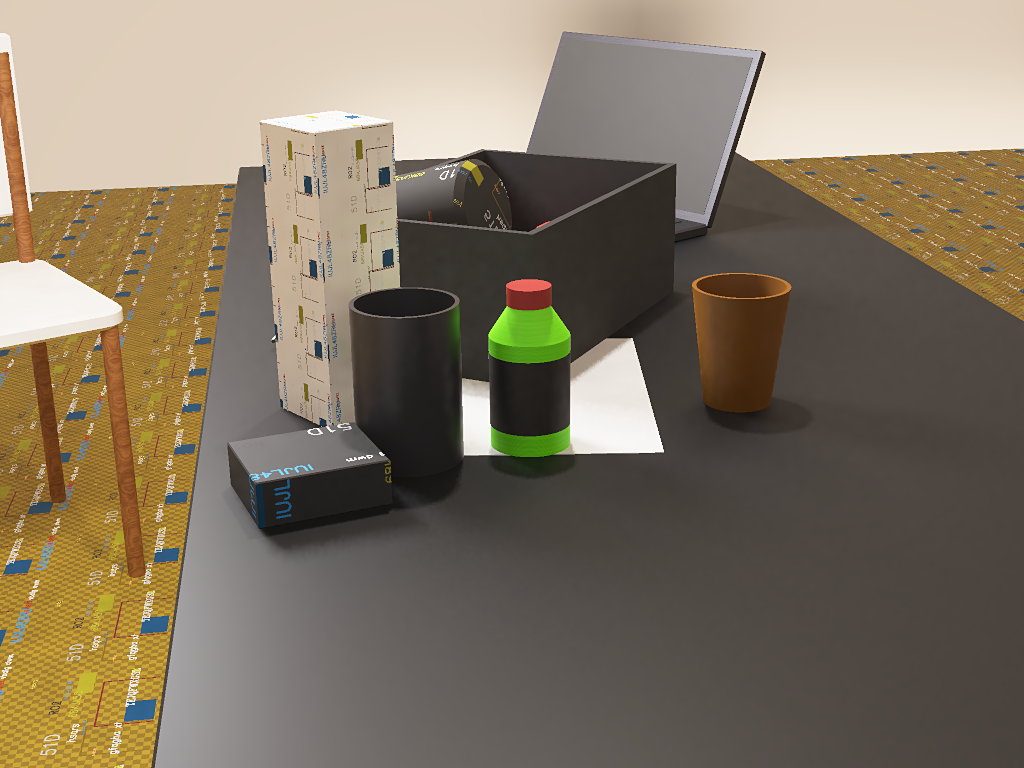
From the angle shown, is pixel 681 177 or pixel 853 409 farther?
pixel 681 177

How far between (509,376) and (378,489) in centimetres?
12.3

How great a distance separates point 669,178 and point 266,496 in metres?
0.58

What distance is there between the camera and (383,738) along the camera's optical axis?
64.5cm

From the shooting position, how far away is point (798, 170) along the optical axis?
5.55 m

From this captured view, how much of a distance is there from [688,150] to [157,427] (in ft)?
5.76

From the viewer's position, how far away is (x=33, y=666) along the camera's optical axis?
2.10 metres

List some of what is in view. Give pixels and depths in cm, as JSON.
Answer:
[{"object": "mug", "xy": [409, 377], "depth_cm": 90.4}, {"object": "cup", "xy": [739, 338], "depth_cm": 100.5}]

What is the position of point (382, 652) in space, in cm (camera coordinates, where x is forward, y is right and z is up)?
(71.7, -6.5, -13.5)

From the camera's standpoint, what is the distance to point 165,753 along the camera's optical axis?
0.64 metres

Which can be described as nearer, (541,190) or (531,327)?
(531,327)

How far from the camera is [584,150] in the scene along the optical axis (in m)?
1.69

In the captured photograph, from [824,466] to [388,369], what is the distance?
292 mm

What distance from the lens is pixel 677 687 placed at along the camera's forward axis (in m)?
0.68

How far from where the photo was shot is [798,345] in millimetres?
1176

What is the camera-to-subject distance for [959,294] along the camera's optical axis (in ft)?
4.30

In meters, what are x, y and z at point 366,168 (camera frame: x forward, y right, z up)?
(0.968, -0.099, 0.146)
